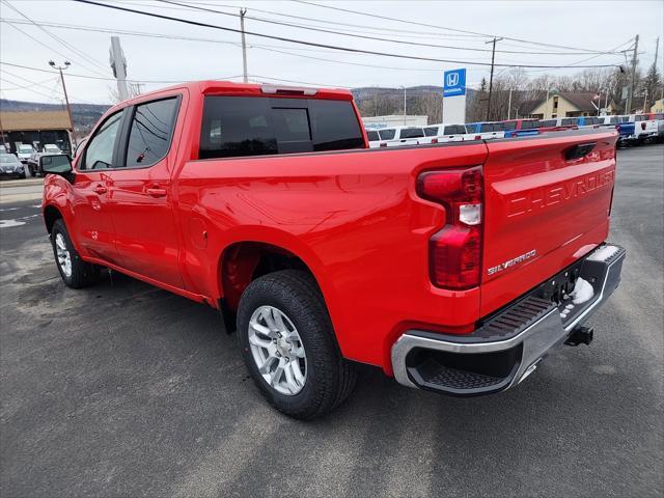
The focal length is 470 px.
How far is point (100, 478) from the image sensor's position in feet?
7.82

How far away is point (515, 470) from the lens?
230 centimetres

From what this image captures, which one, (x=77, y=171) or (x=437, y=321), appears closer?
(x=437, y=321)

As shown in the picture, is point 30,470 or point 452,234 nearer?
point 452,234

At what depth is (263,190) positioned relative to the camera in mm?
2541

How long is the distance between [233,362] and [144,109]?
2.10m

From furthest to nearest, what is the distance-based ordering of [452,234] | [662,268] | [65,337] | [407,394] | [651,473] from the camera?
[662,268], [65,337], [407,394], [651,473], [452,234]

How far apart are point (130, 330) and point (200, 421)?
179 cm

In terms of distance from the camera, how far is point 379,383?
3152 millimetres

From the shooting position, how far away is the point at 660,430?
2.54m

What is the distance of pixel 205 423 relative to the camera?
2.81 m

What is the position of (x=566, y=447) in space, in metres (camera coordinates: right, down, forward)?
(1.22, 1.03, 2.44)

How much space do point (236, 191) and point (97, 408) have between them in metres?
1.68

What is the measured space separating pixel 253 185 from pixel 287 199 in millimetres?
292

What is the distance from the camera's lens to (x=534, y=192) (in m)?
2.15

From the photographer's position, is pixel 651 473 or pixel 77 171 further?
pixel 77 171

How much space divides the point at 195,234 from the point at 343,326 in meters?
1.34

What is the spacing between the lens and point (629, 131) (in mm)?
24219

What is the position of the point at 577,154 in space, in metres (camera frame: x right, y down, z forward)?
(1.28, -0.49, 2.45)

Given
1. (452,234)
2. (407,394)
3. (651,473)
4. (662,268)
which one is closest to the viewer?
(452,234)

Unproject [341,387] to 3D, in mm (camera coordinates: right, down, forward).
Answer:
(54, 754, 2566)

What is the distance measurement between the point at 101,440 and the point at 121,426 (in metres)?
0.14

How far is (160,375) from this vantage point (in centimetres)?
342
